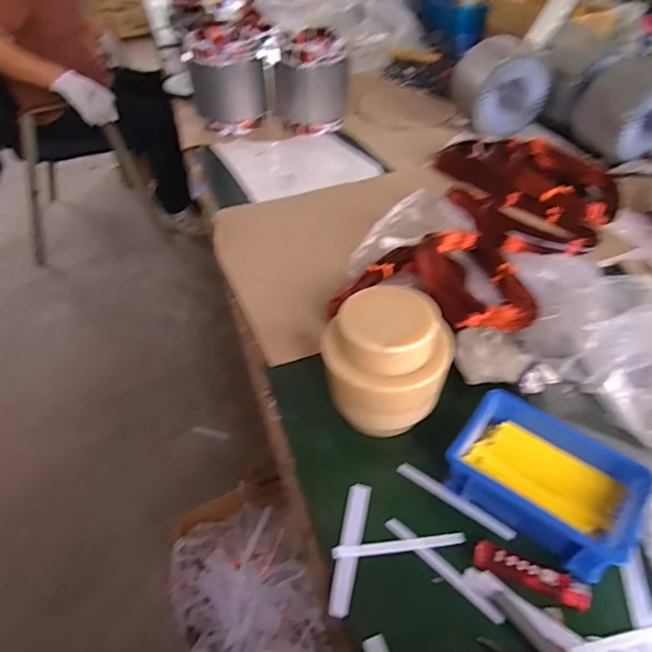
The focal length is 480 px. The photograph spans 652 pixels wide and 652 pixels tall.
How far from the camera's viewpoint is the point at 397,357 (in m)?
0.393

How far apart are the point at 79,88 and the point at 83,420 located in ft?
3.609

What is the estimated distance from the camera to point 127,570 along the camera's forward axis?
1160mm

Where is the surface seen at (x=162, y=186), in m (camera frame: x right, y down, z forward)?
(-0.745, -0.631, 2.177)

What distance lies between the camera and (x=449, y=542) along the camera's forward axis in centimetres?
39.7

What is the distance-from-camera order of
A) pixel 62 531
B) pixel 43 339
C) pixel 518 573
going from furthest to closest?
pixel 43 339
pixel 62 531
pixel 518 573

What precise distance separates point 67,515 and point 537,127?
147.9cm

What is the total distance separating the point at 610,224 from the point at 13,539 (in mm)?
1518

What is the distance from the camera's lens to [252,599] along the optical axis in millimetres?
889

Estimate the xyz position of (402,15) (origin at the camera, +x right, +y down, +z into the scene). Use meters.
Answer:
(0.213, -0.864, 1.356)

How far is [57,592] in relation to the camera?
1.136 metres

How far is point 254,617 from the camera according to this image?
86.1 cm

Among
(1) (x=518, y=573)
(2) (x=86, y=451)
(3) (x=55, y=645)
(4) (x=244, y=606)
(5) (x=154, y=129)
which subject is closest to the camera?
(1) (x=518, y=573)

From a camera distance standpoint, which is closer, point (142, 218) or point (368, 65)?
point (368, 65)

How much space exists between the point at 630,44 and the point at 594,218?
2.041 ft

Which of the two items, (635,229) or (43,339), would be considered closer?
(635,229)

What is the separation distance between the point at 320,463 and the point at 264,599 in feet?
1.934

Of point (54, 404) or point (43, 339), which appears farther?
point (43, 339)

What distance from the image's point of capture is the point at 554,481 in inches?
16.05

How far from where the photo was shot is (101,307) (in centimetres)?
185.0

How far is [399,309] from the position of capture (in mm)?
413

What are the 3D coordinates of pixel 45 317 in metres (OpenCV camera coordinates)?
(-1.042, -0.032, 1.760)

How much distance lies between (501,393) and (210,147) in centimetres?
79.3
